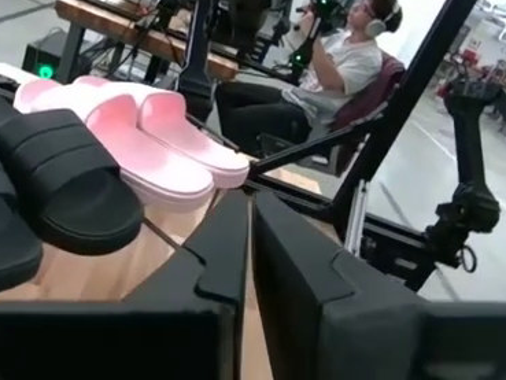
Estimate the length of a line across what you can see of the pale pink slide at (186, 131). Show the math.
True size ≈ 18.7 cm
Edges: (120, 82), (245, 175)
Size in the image = √((245 − 120)² + (175 − 82)²) = 156 px
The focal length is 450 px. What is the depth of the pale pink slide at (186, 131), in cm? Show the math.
Depth = focal length × true size / size in the image = 450 × 18.7 / 156 = 53.9 cm
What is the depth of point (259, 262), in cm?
9.3
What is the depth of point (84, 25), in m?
1.86
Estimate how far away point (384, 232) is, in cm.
92.5
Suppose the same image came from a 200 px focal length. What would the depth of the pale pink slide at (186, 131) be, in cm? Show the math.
Depth = focal length × true size / size in the image = 200 × 18.7 / 156 = 24.0 cm
